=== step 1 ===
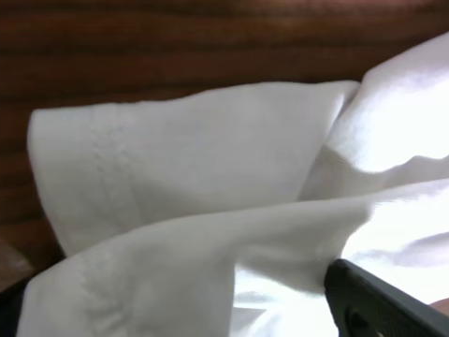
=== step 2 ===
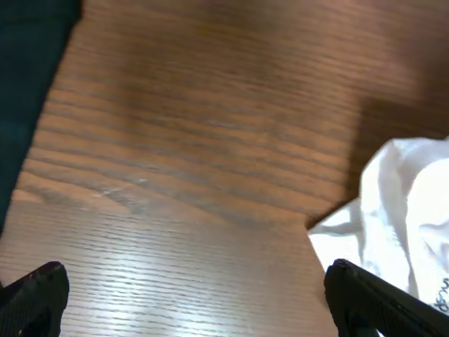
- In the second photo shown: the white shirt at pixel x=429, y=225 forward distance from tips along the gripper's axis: 8.1 centimeters.
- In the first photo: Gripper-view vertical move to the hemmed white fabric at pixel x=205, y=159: Up.
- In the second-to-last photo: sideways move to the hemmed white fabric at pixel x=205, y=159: Right by 0.3 centimeters.
